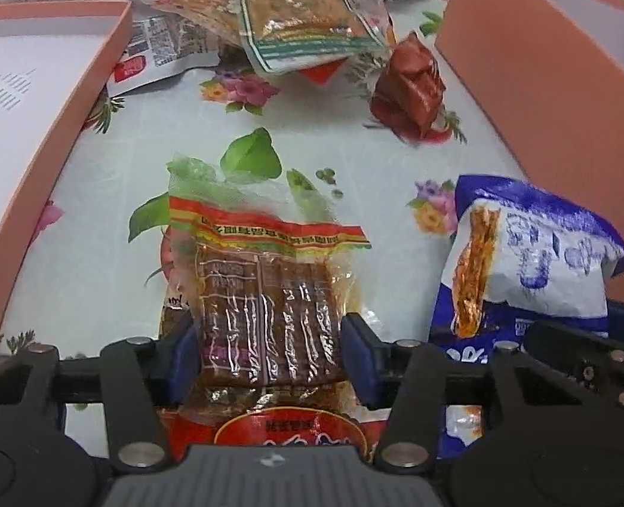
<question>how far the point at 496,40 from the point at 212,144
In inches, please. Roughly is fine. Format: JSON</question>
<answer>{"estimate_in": 9}</answer>
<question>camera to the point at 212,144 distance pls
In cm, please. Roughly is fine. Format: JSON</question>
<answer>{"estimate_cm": 26}</answer>
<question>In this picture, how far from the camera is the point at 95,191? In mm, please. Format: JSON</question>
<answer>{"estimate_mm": 227}</answer>
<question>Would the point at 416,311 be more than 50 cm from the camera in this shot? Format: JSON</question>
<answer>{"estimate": false}</answer>
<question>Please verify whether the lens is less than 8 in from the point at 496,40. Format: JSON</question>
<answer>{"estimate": false}</answer>
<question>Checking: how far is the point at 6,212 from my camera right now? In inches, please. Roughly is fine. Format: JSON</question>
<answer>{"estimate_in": 7}</answer>
